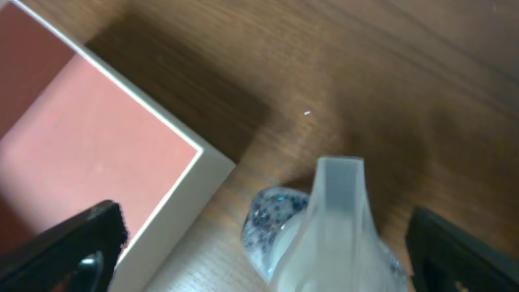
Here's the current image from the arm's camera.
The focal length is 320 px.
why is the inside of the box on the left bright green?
it's pinkish, not green.
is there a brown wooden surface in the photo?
yes, there's a brown wooden surface.
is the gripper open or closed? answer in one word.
open
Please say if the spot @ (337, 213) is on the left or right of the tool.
right
